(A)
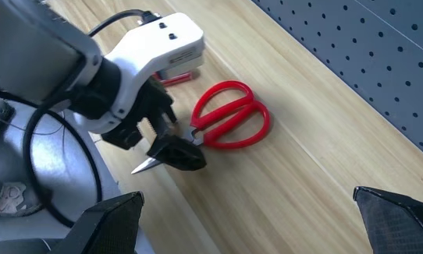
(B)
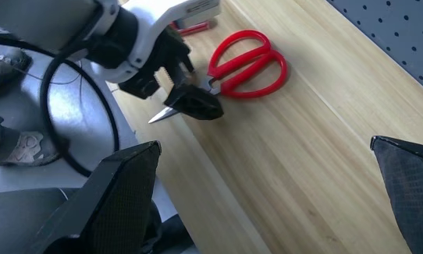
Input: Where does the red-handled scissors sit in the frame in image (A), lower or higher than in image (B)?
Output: lower
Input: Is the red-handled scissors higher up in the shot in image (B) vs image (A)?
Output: yes
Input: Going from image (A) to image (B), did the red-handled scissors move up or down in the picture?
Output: up
